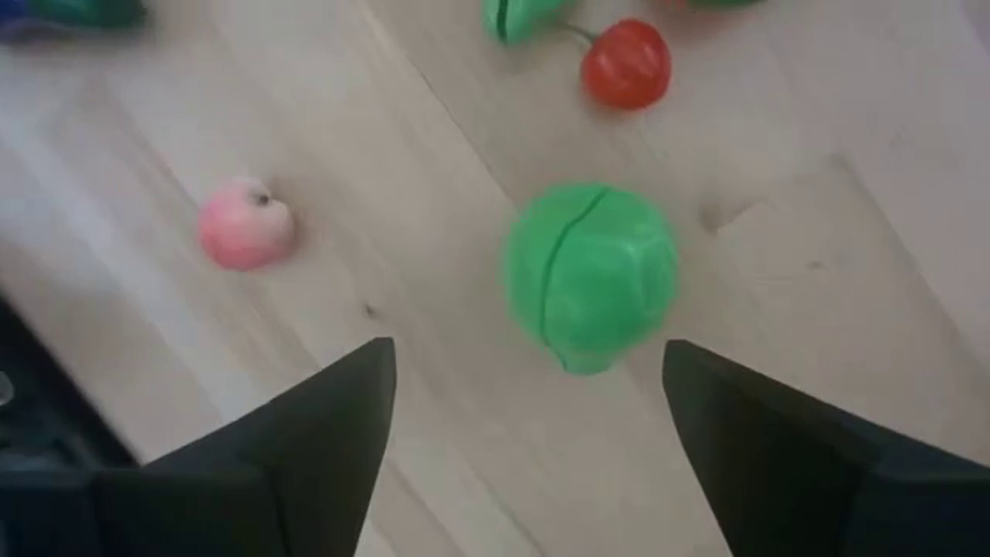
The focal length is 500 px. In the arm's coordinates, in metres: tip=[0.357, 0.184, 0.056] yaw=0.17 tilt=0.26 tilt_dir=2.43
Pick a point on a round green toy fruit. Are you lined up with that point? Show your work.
Round green toy fruit: pixel (590, 248)
Where the gripper would land: (549, 328)
Offset right in the picture ≈ 0.010 m
Offset up in the picture ≈ 0.023 m
Picture right, in the arm's axes = (cos(yaw), sin(yaw)) = (cos(0.17), sin(0.17)) = (0.986, 0.169)
Picture up, in the arm's axes = (-sin(yaw), cos(yaw)) = (-0.169, 0.986)
Move = offset right × picture right + offset up × picture up = 0.010 × (0.986, 0.169) + 0.023 × (-0.169, 0.986) = (0.006, 0.024) m
Target = tip + move = (0.357, 0.184) + (0.006, 0.024) = (0.363, 0.208) m
Length of the move = √(0.006² + 0.024²) = 0.025 m
Lined up (within 0.02 m)? 0.025 ≥ 0.02, so no
